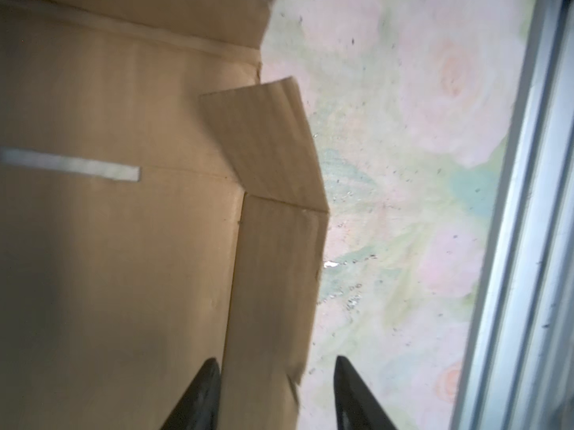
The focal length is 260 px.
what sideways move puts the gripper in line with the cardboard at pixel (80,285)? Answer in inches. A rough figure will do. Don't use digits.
left by four inches
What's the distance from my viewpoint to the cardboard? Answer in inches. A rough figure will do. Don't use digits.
five inches
